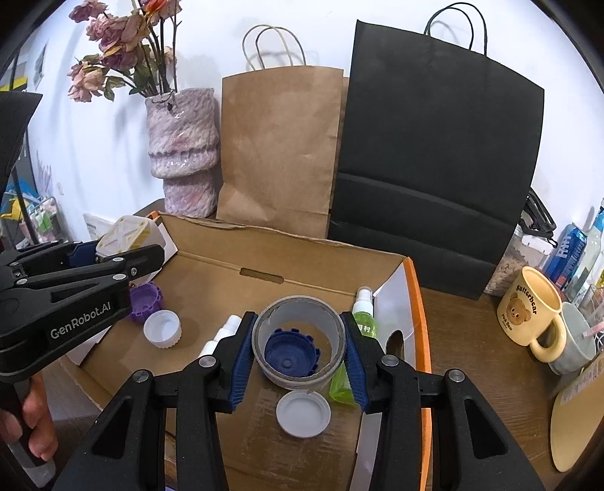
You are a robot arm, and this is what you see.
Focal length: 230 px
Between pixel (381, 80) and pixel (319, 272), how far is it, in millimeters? 232 millimeters
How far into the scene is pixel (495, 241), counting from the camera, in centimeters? 22.2 centimeters
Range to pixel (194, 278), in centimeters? 27.6 centimeters
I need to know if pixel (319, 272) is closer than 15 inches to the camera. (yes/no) yes
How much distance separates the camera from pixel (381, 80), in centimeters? 18.5 centimeters
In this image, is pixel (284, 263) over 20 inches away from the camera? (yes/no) no
